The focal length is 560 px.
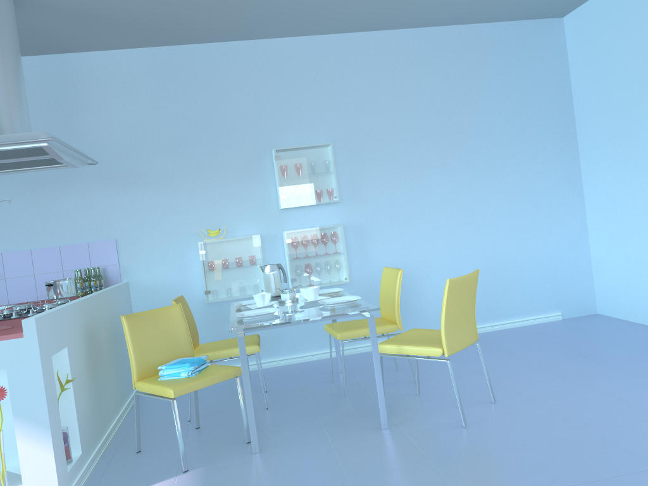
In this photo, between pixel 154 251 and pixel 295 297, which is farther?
pixel 154 251

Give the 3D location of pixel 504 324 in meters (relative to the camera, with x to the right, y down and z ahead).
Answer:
(1.48, 0.67, 4.60)

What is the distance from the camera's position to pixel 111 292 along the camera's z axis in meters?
3.56

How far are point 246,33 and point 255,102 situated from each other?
0.50m

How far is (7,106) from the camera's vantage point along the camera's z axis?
9.80 ft

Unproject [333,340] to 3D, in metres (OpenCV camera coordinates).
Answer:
(0.07, 0.76, 4.39)

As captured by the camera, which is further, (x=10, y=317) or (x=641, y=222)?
(x=641, y=222)

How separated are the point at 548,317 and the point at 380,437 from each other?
103 inches

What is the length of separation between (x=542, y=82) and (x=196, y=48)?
2810mm

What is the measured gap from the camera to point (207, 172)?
423 cm

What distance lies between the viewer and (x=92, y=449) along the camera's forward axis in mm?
2718

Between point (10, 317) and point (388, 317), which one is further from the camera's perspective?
point (388, 317)

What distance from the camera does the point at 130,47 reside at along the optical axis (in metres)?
4.12

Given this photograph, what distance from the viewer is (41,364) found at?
221 centimetres

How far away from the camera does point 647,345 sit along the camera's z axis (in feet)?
11.8

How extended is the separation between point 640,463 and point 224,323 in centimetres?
292

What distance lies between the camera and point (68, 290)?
3.23m

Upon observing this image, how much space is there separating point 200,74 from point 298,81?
737 mm

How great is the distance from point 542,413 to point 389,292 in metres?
1.21

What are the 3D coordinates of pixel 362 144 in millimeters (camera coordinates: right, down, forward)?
(306, -775, 4418)

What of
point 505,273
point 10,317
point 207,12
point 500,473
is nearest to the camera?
point 500,473

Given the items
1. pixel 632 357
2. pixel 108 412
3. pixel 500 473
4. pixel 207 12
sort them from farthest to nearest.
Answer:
1. pixel 207 12
2. pixel 632 357
3. pixel 108 412
4. pixel 500 473

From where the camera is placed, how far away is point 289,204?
4.17m
